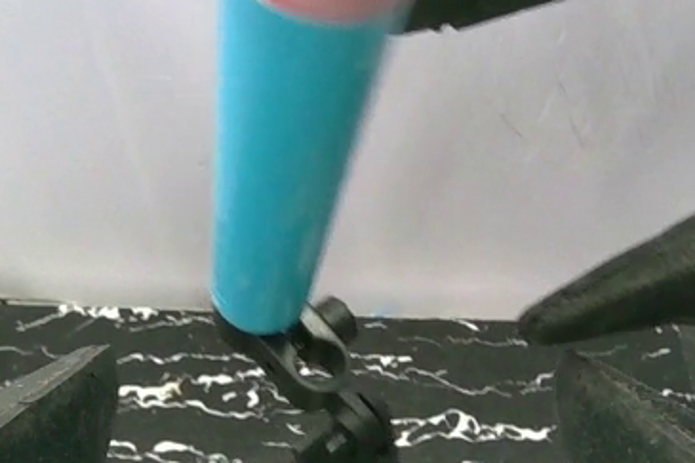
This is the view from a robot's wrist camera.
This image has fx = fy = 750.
Question: tool tip to the tripod stand at column 347, row 452, distance please
Round it.
Answer: 0.09 m

